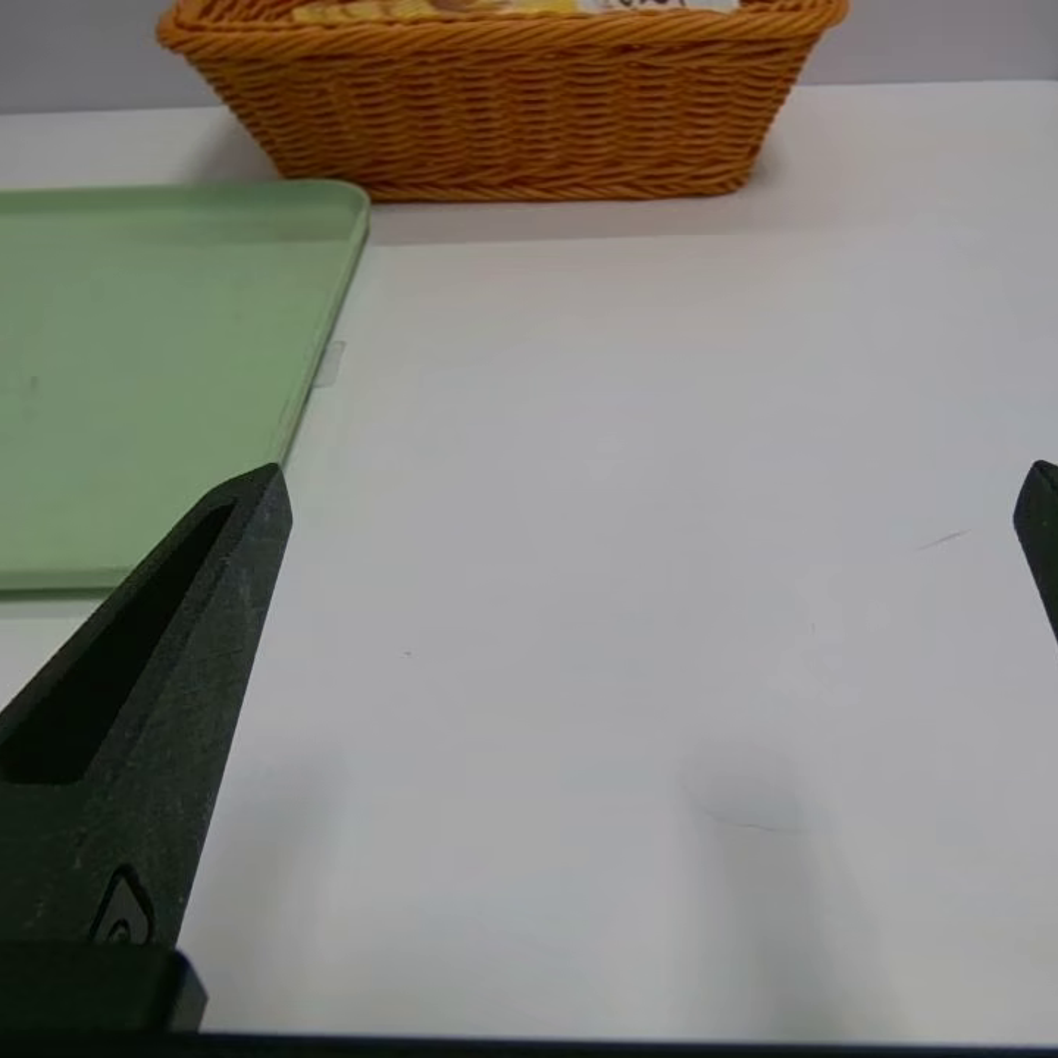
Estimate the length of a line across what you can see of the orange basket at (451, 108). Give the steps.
Actual size ~ 24.0 cm
Edges: (224, 100), (782, 100)
Size in pixels = 782 - 224 = 558 px
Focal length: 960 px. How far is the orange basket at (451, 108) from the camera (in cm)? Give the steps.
Distance = focal length * actual size / size in pixels = 960 * 24.0 / 558 = 41.3 cm
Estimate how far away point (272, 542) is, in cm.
11.4
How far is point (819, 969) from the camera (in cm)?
18.4
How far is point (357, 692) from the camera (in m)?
0.234
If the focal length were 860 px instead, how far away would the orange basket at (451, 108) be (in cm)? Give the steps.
Distance = focal length * actual size / size in pixels = 860 * 24.0 / 558 = 37.0 cm
